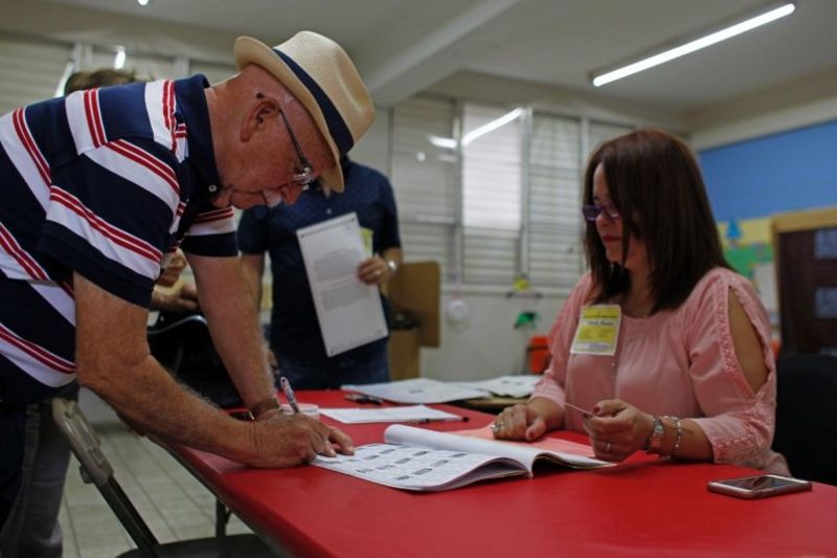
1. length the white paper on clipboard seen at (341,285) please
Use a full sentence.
Based on the photo, the length of the white paper on clipboard seen at (341,285) is estimated at 31 centimeters.
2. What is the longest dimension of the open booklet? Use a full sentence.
In real life, the open booklet is about 41 centimeters long.
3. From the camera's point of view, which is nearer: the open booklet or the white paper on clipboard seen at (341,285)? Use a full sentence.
Of the open booklet and the white paper on clipboard seen at (341,285), the lower depth value goes to the open booklet.
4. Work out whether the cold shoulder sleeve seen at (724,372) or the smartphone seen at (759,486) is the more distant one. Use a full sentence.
Seen from the camera, of the cold shoulder sleeve seen at (724,372) and the smartphone seen at (759,486) the further one is the cold shoulder sleeve.
